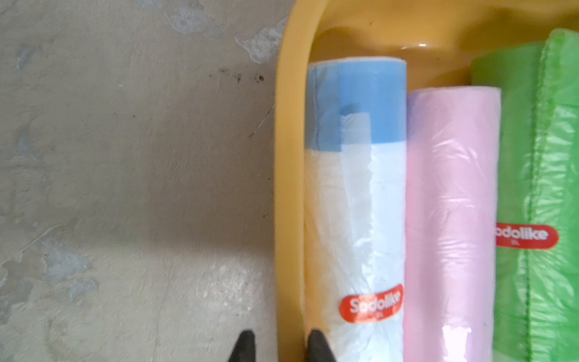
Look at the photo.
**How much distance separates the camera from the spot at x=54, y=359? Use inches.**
6.3

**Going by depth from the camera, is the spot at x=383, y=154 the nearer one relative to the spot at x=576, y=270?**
yes

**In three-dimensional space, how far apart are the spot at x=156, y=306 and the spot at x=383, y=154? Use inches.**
5.0

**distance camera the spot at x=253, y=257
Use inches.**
6.5

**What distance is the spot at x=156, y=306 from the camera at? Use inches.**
6.4

